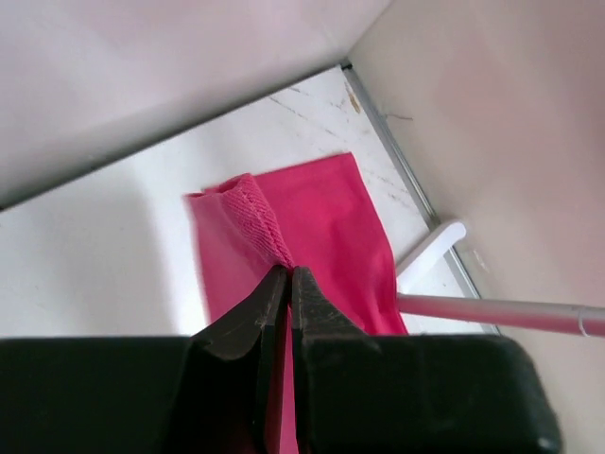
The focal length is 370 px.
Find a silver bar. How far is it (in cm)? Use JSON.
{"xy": [572, 319], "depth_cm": 27.5}
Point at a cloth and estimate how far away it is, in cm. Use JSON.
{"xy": [305, 215], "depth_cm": 46.1}
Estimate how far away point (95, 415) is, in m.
0.030
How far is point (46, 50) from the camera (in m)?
0.206
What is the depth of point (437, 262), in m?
0.555
